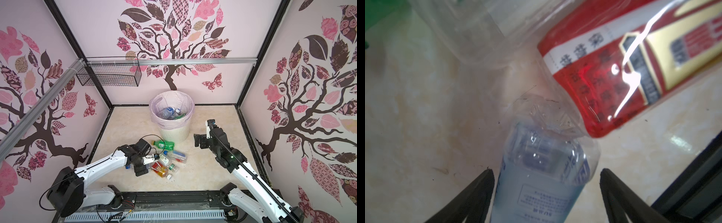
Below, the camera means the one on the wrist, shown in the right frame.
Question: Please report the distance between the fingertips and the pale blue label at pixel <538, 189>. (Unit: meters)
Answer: 0.02 meters.

